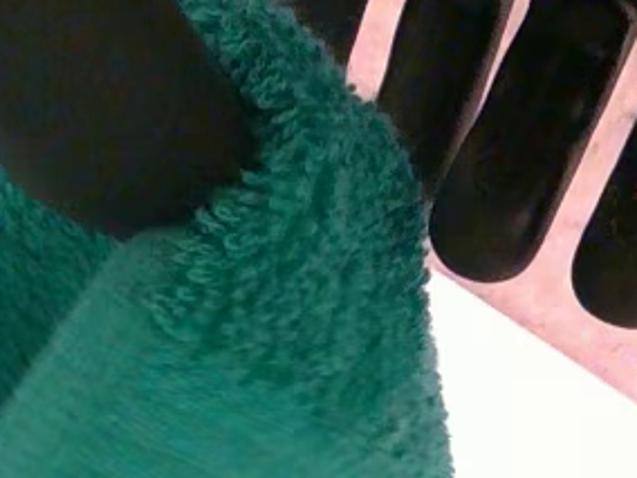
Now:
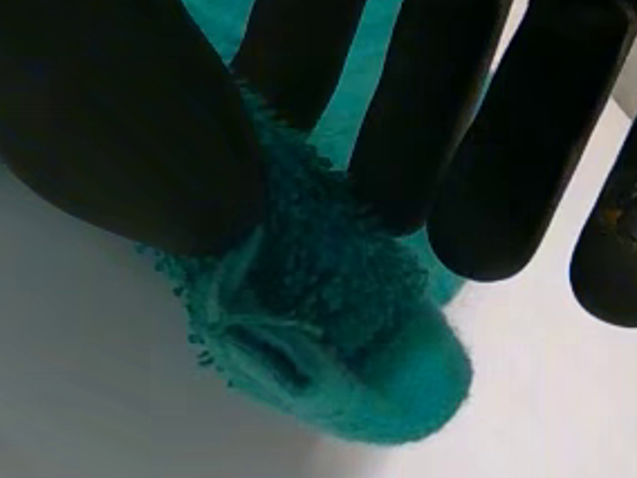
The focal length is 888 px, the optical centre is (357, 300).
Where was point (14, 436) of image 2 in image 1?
out of view
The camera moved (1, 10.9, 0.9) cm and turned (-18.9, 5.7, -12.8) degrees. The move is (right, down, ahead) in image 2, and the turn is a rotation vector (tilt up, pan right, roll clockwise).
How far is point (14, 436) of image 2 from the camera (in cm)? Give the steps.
Same point in image 1: out of view, so can't triangulate
Depth ≈ 17.5 cm
